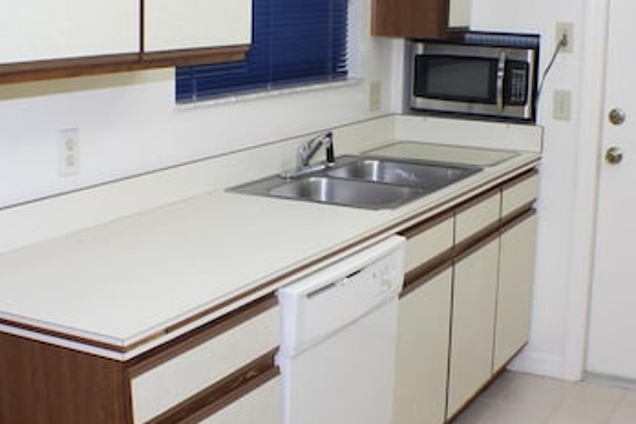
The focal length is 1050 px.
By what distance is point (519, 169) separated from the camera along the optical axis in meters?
3.82

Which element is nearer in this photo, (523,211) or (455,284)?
(455,284)

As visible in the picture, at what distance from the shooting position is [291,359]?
92.1 inches

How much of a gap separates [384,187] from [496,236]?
0.47m

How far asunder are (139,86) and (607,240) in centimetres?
212

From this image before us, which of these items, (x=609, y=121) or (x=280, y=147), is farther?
(x=609, y=121)

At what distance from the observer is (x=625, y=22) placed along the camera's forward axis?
12.9 ft

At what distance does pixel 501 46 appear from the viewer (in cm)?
408

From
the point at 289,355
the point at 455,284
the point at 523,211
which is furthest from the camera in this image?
the point at 523,211

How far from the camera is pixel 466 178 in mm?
3449

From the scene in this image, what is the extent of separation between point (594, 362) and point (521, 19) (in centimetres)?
140

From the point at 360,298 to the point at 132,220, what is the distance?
0.63 meters

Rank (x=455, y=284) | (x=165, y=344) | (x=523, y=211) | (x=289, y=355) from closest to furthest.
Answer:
1. (x=165, y=344)
2. (x=289, y=355)
3. (x=455, y=284)
4. (x=523, y=211)

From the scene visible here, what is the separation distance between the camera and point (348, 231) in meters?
2.63

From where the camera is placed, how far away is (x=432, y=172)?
3.62 metres

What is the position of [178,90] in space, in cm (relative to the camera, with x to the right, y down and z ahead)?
(-41, -35, 303)

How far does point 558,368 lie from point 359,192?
1.29 m

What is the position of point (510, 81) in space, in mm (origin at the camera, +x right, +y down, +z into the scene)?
(748, -507, 4048)

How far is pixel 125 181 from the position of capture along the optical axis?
2730mm

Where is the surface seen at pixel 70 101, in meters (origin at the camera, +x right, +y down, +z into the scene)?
(-0.61, -0.27, 2.56)

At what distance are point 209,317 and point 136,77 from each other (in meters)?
0.97

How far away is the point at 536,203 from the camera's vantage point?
4.13 metres

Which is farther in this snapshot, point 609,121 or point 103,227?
point 609,121
